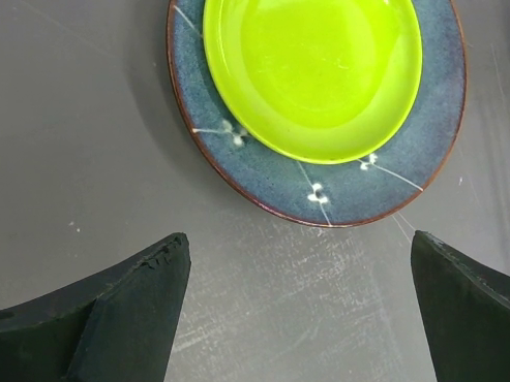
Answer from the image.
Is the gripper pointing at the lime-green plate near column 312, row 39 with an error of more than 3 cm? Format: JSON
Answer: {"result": false}
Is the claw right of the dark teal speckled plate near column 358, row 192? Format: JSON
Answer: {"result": false}
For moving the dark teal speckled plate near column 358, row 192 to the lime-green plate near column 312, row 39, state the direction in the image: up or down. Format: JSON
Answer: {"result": "up"}
